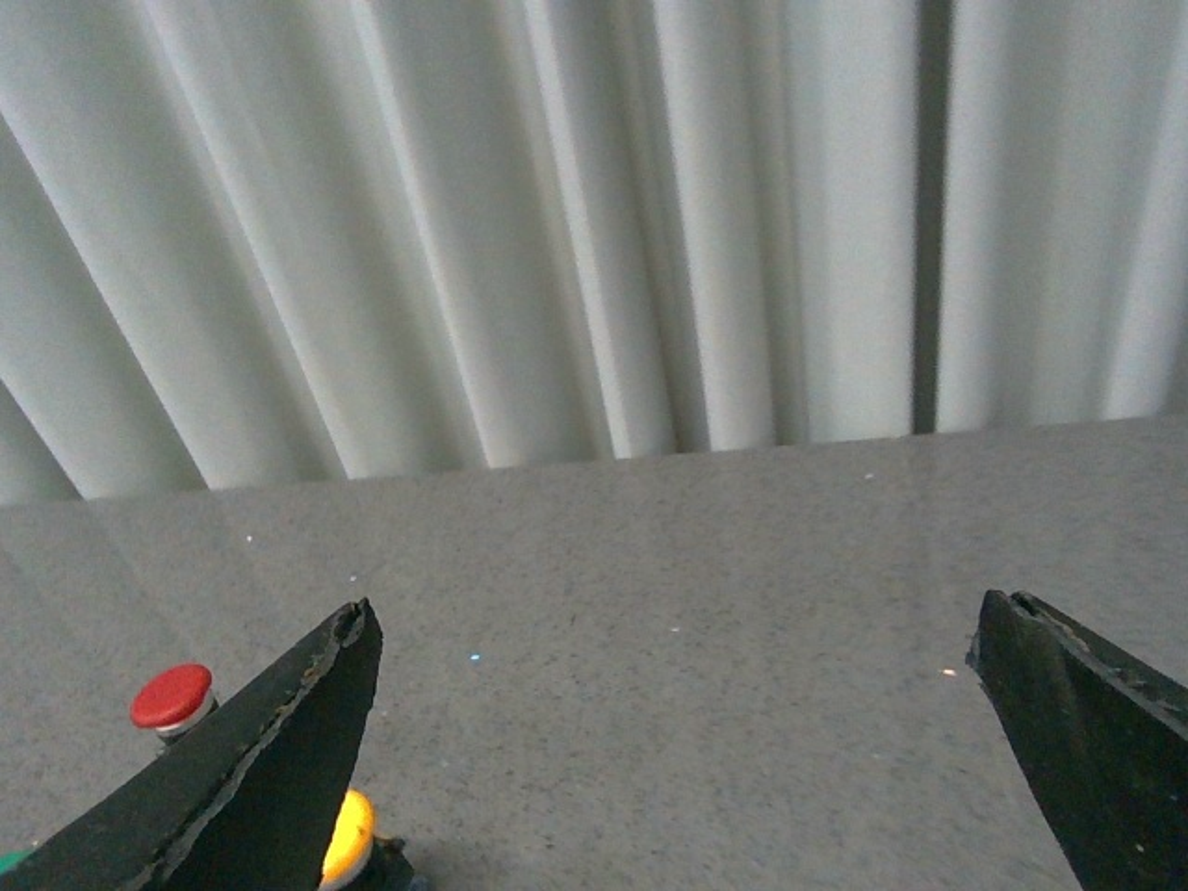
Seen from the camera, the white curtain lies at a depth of 62.0cm.
